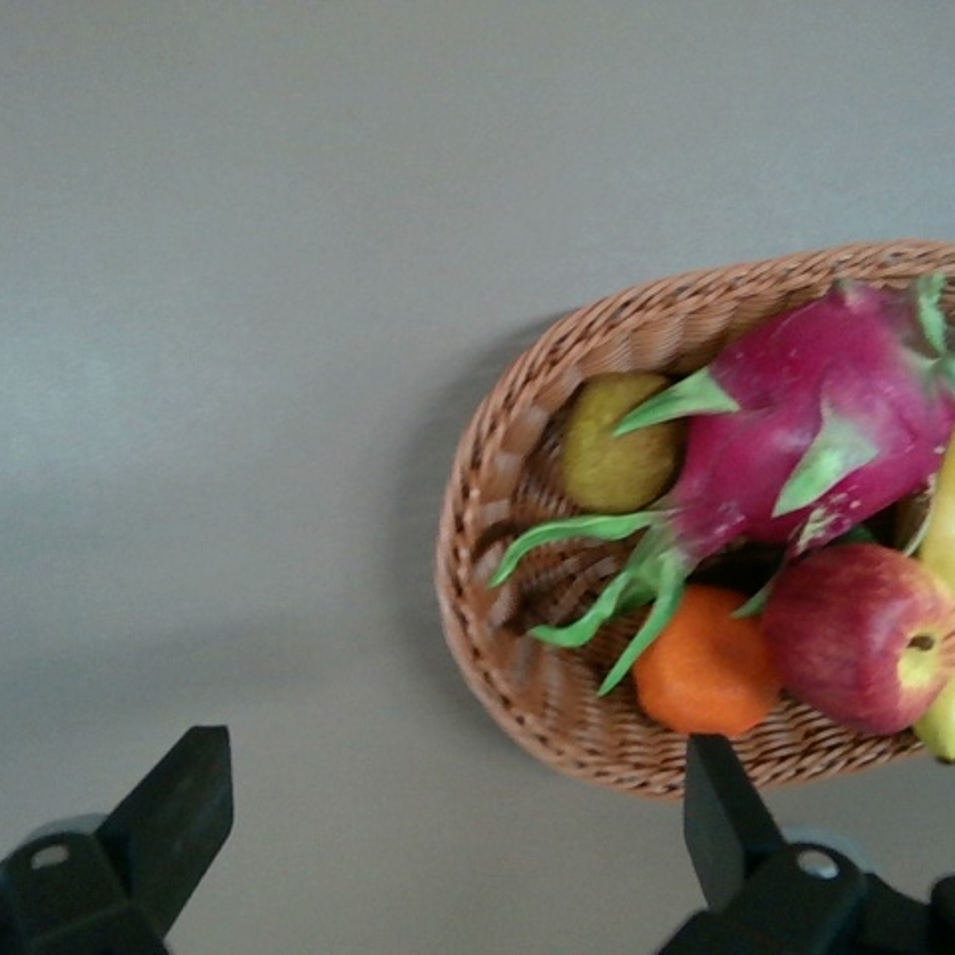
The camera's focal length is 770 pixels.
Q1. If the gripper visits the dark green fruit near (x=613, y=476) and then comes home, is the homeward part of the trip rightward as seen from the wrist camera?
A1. no

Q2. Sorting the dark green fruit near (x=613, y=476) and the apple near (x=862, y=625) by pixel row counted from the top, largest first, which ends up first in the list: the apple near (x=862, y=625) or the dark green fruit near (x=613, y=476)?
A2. the apple

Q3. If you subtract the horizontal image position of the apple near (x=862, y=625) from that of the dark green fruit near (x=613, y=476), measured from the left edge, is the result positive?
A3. no

